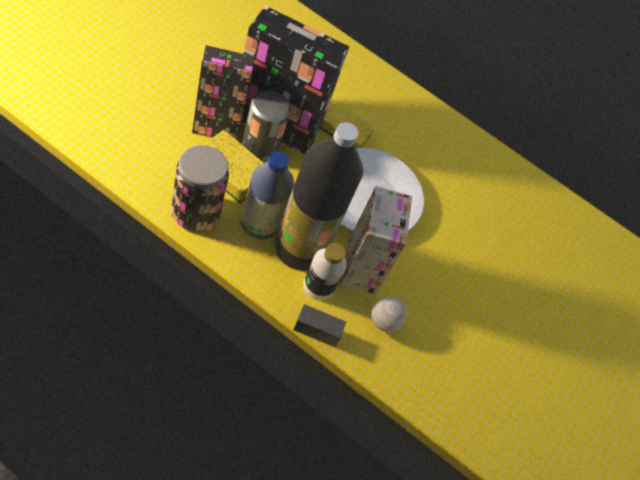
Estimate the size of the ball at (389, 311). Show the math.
Physical span: about 5.3 cm
Opposite edges: (389, 297), (389, 331)
Span in the image = 331 - 297 = 34 px
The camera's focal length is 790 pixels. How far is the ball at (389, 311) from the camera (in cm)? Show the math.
Depth = focal length * physical span / span in the image = 790 * 5.3 / 34 = 123.1 cm
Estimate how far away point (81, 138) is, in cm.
133.1
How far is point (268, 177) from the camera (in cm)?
119.1
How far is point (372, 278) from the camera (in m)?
1.259
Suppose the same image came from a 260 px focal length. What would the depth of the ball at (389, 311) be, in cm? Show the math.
Depth = focal length * physical span / span in the image = 260 * 5.3 / 34 = 40.5 cm
